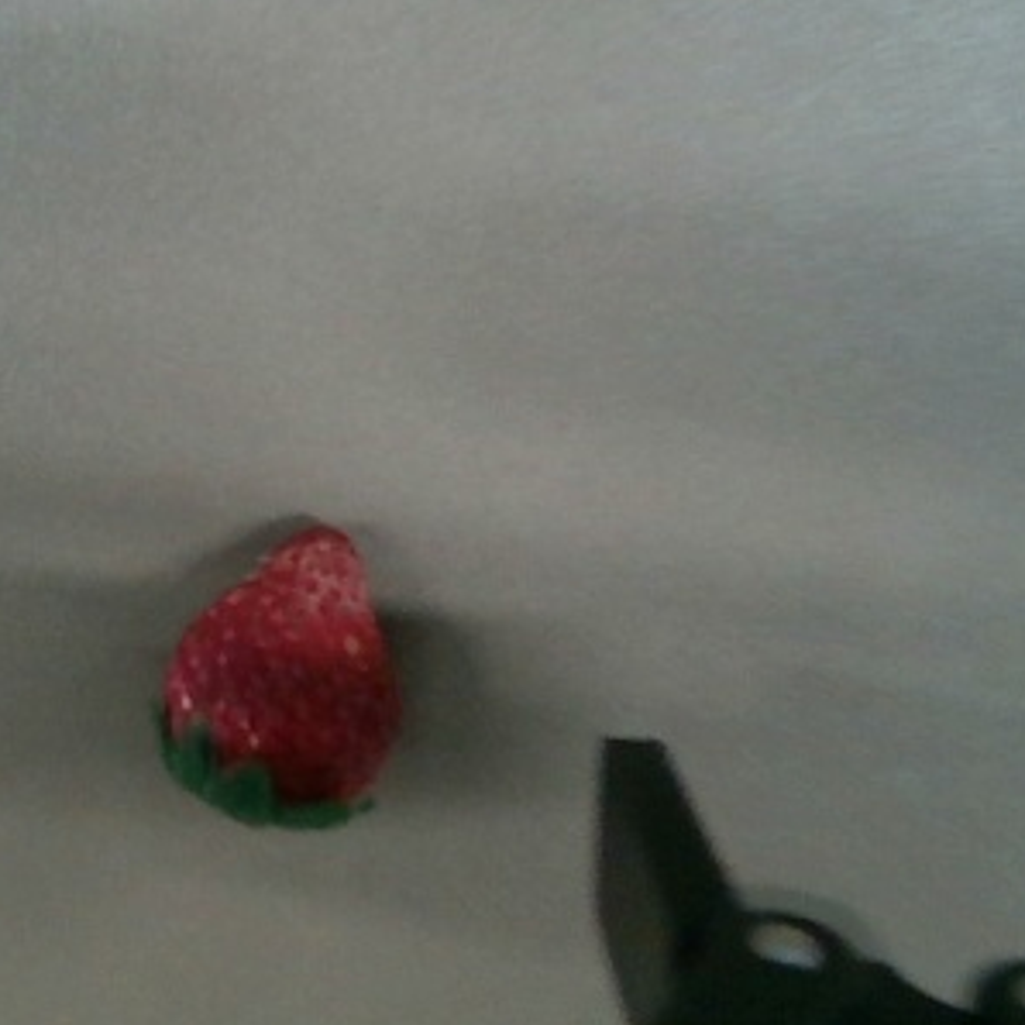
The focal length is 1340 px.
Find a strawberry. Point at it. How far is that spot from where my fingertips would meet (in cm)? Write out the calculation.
Where the fingertips would meet: at (274, 831), depth: about 16.4 cm
Strawberry: at (283, 693), depth: about 16.8 cm
Forward = object depth - fingertip depth = 16.8 - 16.4 = 0.4 cm
Right of the fingertips: about 0.1 cm
Down from the fingertips: about -1.6 cm
Total distance = sqrt(forward^2 + right^2 + down^2) = sqrt(0.4^2 + 0.1^2 + (-1.6)^2) = 1.7 cm
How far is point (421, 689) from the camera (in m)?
0.184
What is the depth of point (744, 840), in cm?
18.7
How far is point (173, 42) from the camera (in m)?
0.169
